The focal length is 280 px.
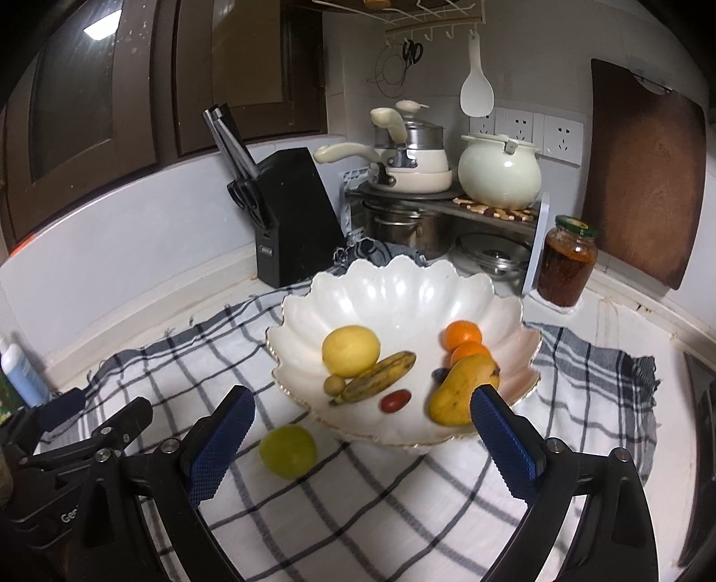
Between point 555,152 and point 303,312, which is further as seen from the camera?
point 555,152

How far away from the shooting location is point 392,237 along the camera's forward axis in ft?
1.692

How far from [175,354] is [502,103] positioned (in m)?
0.752

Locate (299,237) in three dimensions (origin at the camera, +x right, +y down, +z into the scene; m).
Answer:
(-0.103, -0.116, 0.440)

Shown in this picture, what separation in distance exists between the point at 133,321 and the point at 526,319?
653mm

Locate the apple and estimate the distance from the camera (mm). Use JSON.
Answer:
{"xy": [288, 451], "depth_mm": 191}

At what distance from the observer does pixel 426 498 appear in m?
0.187

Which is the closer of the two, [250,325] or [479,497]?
[479,497]

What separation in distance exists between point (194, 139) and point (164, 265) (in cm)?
24.4

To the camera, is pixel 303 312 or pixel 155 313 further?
pixel 155 313

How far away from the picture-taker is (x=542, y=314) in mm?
386

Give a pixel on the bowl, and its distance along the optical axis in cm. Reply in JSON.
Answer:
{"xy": [402, 291], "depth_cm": 38.6}

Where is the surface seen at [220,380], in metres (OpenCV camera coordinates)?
(-0.175, 0.090, 0.301)

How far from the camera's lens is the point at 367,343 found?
27.6cm

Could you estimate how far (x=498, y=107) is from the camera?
41.3cm

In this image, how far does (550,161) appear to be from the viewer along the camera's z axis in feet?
1.316

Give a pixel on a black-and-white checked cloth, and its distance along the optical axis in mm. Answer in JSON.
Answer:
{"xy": [358, 501], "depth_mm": 190}

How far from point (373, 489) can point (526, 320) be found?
331mm

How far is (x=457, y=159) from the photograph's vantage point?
1.772ft

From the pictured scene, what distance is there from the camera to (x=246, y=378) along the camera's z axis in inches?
12.00
